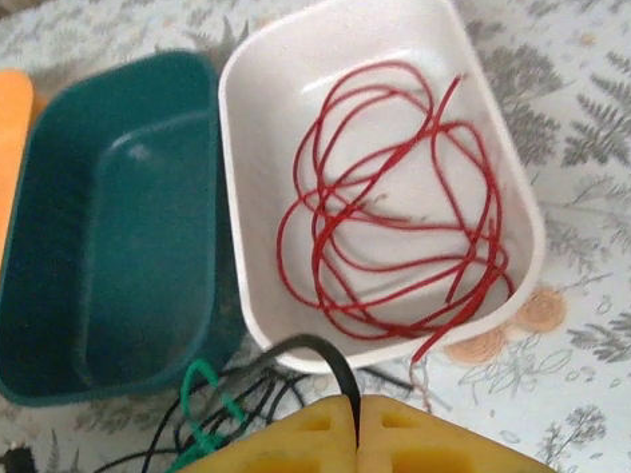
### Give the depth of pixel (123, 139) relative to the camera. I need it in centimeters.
approx. 45.4 cm

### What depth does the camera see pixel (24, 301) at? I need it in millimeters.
approx. 362 mm

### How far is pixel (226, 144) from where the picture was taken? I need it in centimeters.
approx. 33.3 cm

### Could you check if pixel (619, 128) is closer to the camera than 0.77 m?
yes

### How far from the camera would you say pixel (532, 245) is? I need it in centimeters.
approx. 24.4 cm

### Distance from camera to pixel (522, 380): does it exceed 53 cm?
no

